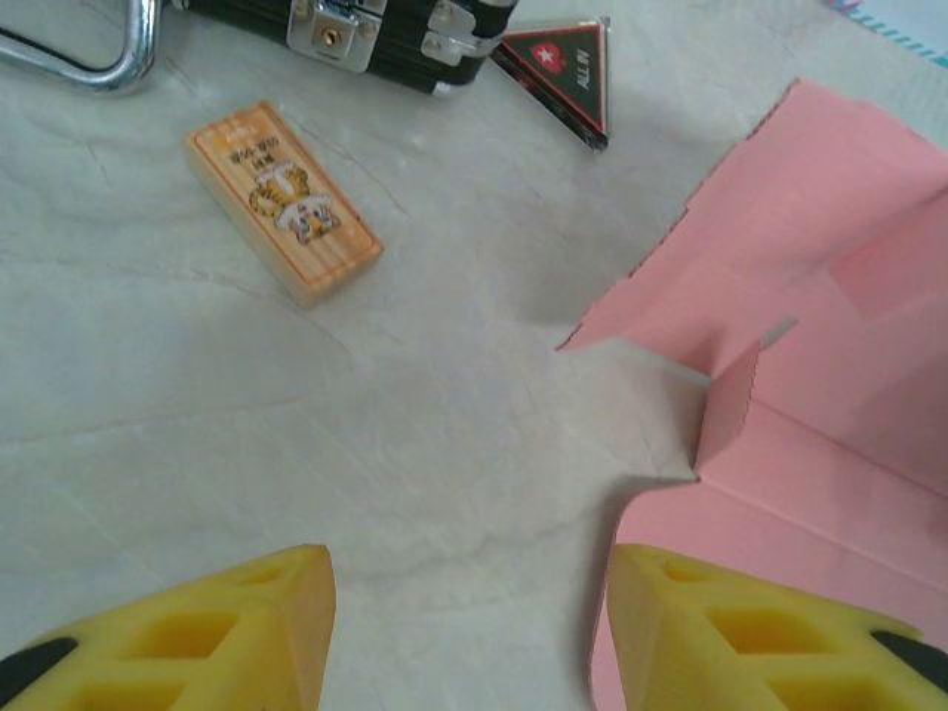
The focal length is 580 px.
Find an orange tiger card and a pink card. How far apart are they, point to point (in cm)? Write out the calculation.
Orange tiger card: pixel (298, 221), depth ≈ 17.2 cm
Pink card: pixel (794, 285), depth ≈ 18.7 cm
Gap in the image plane ≈ 15.7 cm
Depth gap = 18.7 − 17.2 = 1.5 cm
Total distance = √(gap in the image plane² + depth gap²) = √(15.7² + 1.5²) = 15.8 cm
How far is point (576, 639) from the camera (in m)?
0.181
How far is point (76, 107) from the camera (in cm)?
17.2
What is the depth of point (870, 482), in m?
0.249
